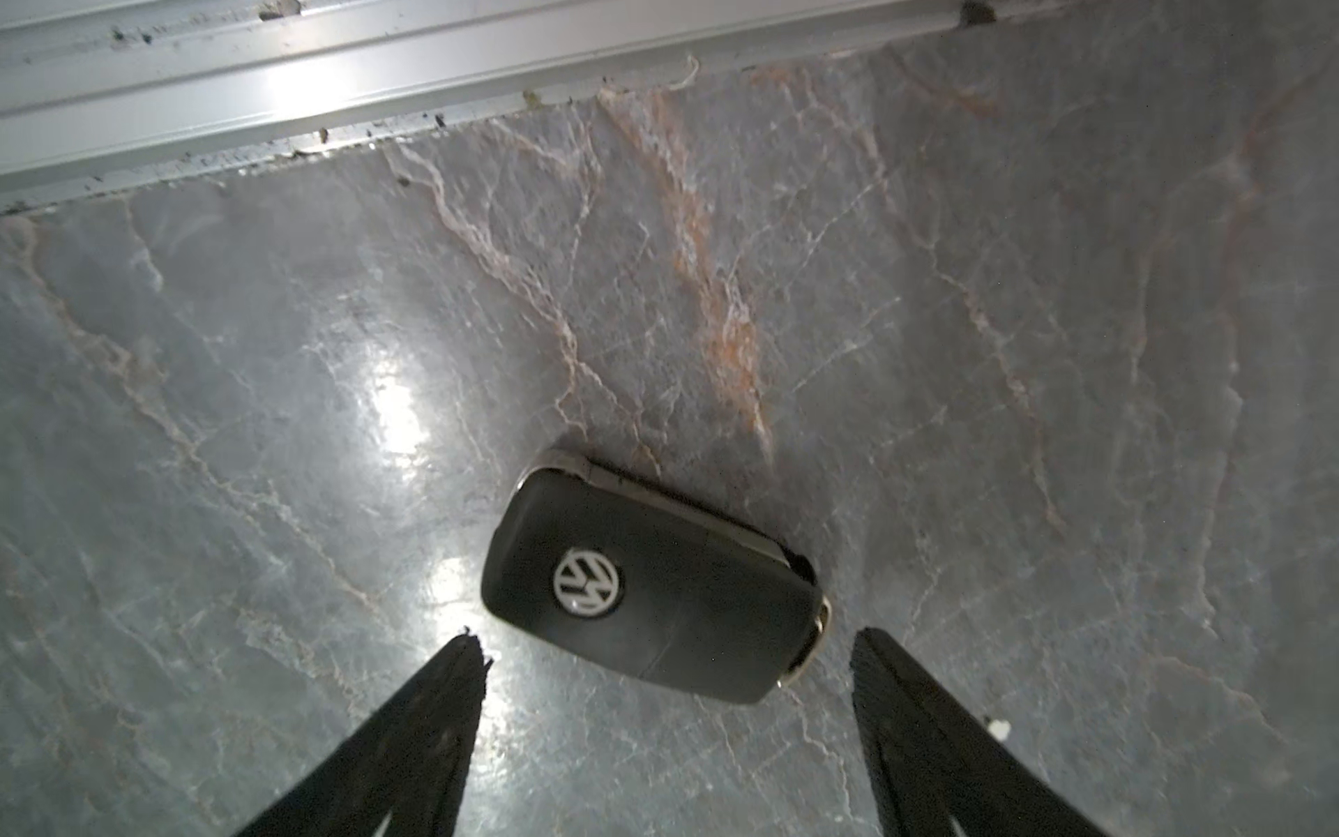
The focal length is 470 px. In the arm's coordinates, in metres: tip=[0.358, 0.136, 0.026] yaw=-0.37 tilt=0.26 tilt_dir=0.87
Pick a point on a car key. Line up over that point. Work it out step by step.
Car key: at (653, 586)
Where the gripper would land: (668, 665)
Error right in the picture ≈ -0.003 m
Error up in the picture ≈ 0.019 m
Picture right, in the arm's axes = (cos(yaw), sin(yaw)) = (cos(-0.37), sin(-0.37)) = (0.932, -0.362)
Picture up, in the arm's axes = (-sin(yaw), cos(yaw)) = (0.362, 0.932)
Move = error right · picture right + error up · picture up = -0.003 · (0.932, -0.362) + 0.019 · (0.362, 0.932) = (0.004, 0.019) m
Goal = tip + move = (0.358, 0.136) + (0.004, 0.019) = (0.362, 0.155) m
Distance to move = √(0.004² + 0.019²) = 0.019 m
Lined up already (within 0.02 m)? 0.019 < 0.02, so yes
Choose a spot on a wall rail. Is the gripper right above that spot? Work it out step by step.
Wall rail: at (290, 79)
Where the gripper would land: (668, 665)
Error right in the picture ≈ -0.067 m
Error up in the picture ≈ 0.106 m
Picture right, in the arm's axes = (cos(yaw), sin(yaw)) = (cos(-0.37), sin(-0.37)) = (0.932, -0.362)
Picture up, in the arm's axes = (-sin(yaw), cos(yaw)) = (0.362, 0.932)
Move = error right · picture right + error up · picture up = -0.067 · (0.932, -0.362) + 0.106 · (0.362, 0.932) = (-0.024, 0.123) m
Goal = tip + move = (0.358, 0.136) + (-0.024, 0.123) = (0.334, 0.259) m
Distance to move = √((-0.024)² + 0.123²) = 0.125 m
Lined up (within 0.02 m)? 0.125 ≥ 0.02, so no
